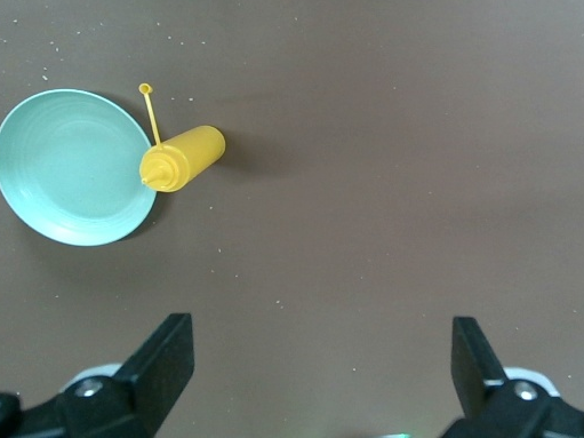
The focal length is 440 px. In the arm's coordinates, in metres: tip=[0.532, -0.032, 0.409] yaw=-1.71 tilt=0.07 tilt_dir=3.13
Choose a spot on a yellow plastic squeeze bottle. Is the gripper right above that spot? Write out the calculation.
Yellow plastic squeeze bottle: pixel (172, 164)
Spot straight below the gripper: (341, 152)
Gap right in the image ≈ -0.158 m
Gap up in the image ≈ 0.015 m, after correcting for the viewing angle (in raw pixels, the point is below the landing spot)
Image right, in the arm's axes = (cos(yaw), sin(yaw)) = (cos(-1.71), sin(-1.71)) = (-0.139, -0.990)
Image up, in the arm's axes = (-sin(yaw), cos(yaw)) = (0.990, -0.139)
Move = gap right * image right + gap up * image up = -0.158 * (-0.139, -0.990) + 0.015 * (0.990, -0.139) = (0.037, 0.154) m
Goal = tip + move = (0.532, -0.032) + (0.037, 0.154) = (0.569, 0.122) m
Distance to move = sqrt(0.037^2 + 0.154^2) = 0.158 m
Lined up (within 0.02 m)? 0.158 >= 0.02, so no
